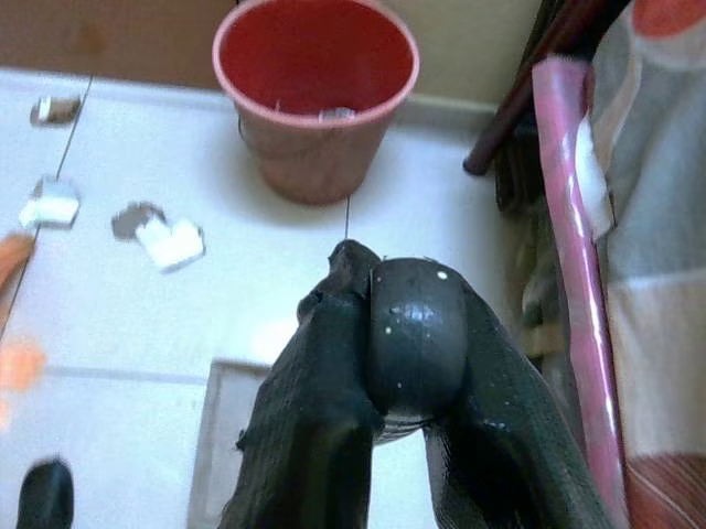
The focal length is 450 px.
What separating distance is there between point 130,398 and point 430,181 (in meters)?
0.661

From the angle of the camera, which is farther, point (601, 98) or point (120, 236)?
point (120, 236)

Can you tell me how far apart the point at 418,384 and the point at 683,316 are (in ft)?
1.504

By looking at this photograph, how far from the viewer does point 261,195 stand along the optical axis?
86.6cm

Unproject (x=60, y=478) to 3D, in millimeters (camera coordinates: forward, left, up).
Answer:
(641, 423, -311)

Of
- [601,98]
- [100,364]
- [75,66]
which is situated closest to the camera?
[601,98]

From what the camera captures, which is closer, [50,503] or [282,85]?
[50,503]

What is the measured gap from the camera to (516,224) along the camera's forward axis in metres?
0.857

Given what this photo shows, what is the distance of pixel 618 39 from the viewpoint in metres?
0.524

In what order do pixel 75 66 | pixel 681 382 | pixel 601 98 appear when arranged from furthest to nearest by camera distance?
1. pixel 75 66
2. pixel 601 98
3. pixel 681 382

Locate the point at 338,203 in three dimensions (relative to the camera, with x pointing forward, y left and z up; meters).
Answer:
(0.868, 0.033, 0.112)

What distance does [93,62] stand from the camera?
0.879 meters

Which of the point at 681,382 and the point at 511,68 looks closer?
the point at 681,382

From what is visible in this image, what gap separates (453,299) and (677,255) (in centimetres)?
45.6

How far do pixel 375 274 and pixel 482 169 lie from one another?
2.883 feet

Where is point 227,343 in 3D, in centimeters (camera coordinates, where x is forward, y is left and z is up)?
(75.1, 21.4, -13.7)

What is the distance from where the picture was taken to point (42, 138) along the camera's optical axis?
0.862 m

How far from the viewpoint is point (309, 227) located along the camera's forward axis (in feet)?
2.797

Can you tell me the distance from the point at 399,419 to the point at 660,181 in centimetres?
49.0

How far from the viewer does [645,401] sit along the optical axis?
17.35 inches

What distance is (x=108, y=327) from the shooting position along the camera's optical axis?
0.742 metres

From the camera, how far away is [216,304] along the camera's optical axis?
77.6 centimetres

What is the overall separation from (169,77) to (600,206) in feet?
2.709
